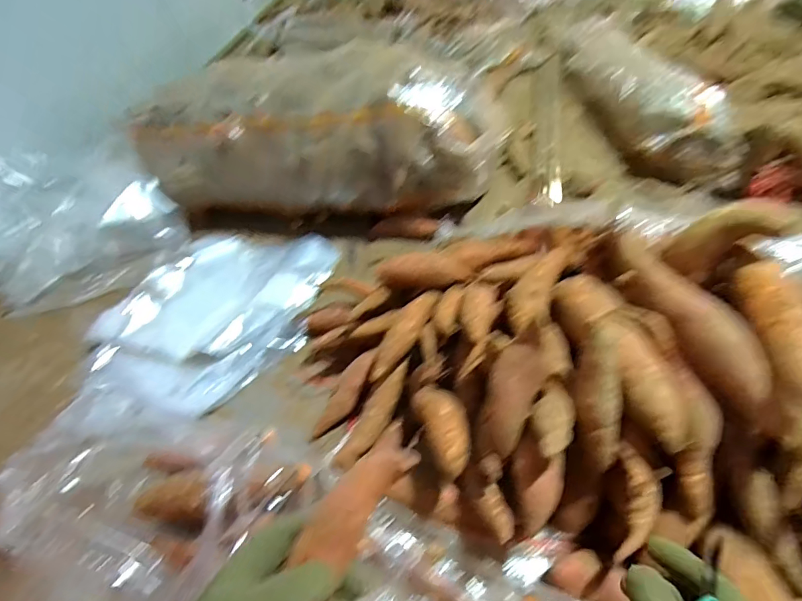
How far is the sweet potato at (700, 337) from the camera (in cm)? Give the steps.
Opposite edges: (618, 233), (768, 399)
Physical span ≈ 21.3 cm
Span in pixels = √((768 − 618)² + (399 − 233)²) = 224 px
Focal length ≈ 450 px
Depth = focal length × physical span / span in pixels = 450 × 21.3 / 224 = 42.8 cm
